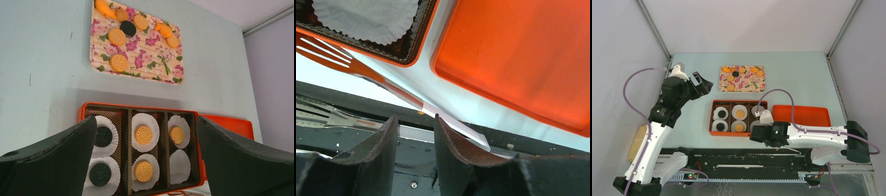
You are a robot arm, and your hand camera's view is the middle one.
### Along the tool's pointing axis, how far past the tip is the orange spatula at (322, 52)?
About 7.2 centimetres.

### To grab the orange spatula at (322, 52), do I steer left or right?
Left.

